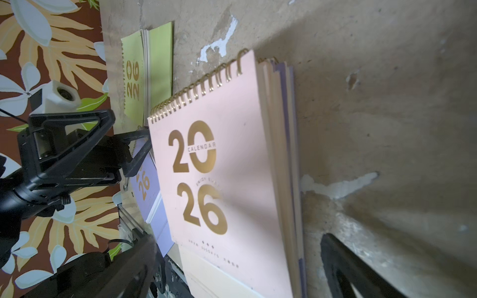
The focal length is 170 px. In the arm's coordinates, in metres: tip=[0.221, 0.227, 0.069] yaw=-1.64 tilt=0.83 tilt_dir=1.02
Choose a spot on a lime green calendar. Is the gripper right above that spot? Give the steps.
Lime green calendar: pixel (134, 74)
Where the gripper would land: (255, 232)
Gap right in the picture ≈ -0.323 m
Gap up in the picture ≈ 0.157 m
Picture right, in the arm's axes = (cos(yaw), sin(yaw)) = (cos(-1.64), sin(-1.64)) = (-0.069, -0.998)
Picture up, in the arm's axes = (-sin(yaw), cos(yaw)) = (0.998, -0.069)
Move = gap right × picture right + gap up × picture up = -0.323 × (-0.069, -0.998) + 0.157 × (0.998, -0.069) = (0.179, 0.312) m
New position = tip + move = (0.221, 0.227) + (0.179, 0.312) = (0.400, 0.539) m
Distance to move = √(0.179² + 0.312²) = 0.360 m
Lined up (within 0.02 m)? 0.360 ≥ 0.02, so no
